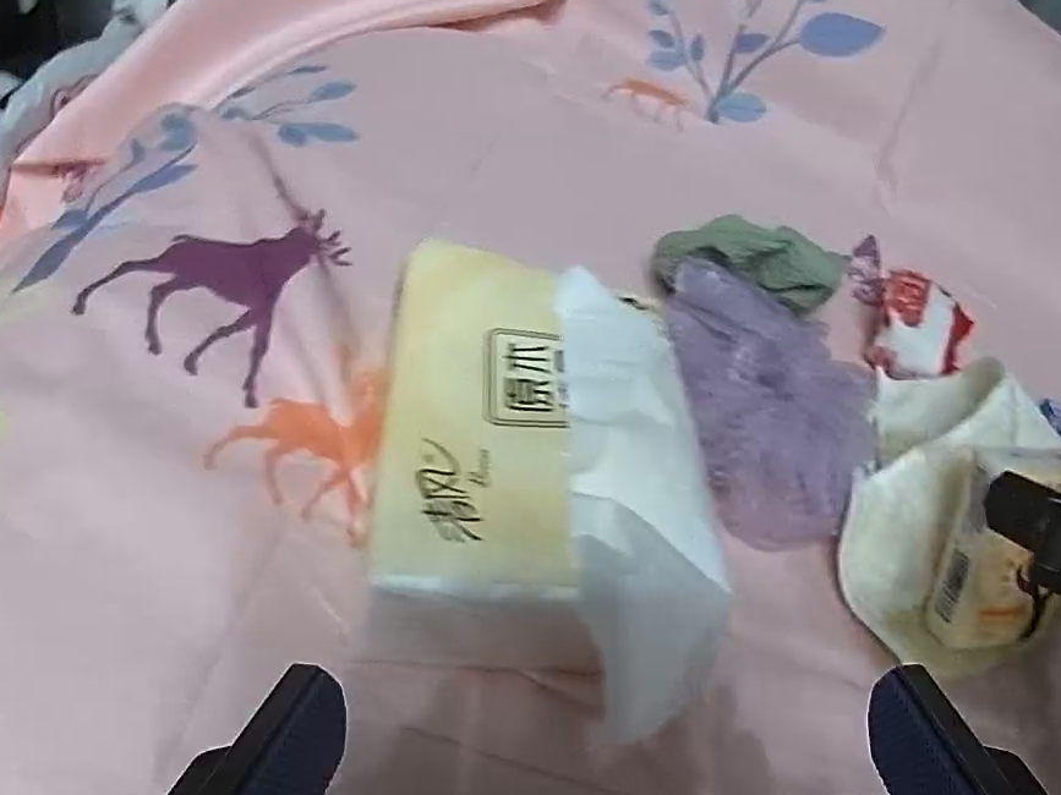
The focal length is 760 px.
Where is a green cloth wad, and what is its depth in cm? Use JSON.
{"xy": [759, 256], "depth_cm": 29.8}
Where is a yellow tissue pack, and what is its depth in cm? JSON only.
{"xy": [471, 439], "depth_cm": 18.3}
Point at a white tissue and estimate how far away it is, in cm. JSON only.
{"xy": [643, 488], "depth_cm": 19.0}
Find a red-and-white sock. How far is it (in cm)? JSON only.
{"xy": [918, 323], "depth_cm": 35.6}
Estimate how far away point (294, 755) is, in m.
0.091
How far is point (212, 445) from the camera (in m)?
0.208
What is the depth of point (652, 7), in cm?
48.2
